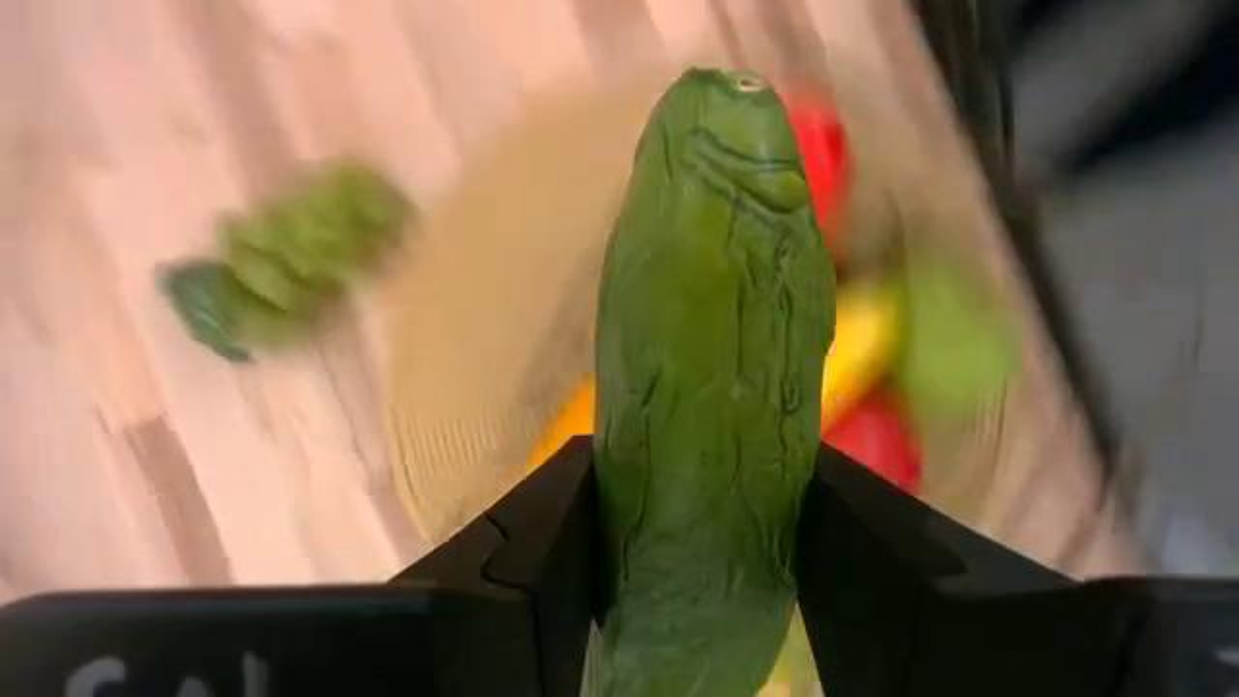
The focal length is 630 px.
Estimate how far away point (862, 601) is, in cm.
7.1
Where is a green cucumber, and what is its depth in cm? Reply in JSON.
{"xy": [707, 368], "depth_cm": 7.8}
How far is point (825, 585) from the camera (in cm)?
8.1
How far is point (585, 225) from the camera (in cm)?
37.3
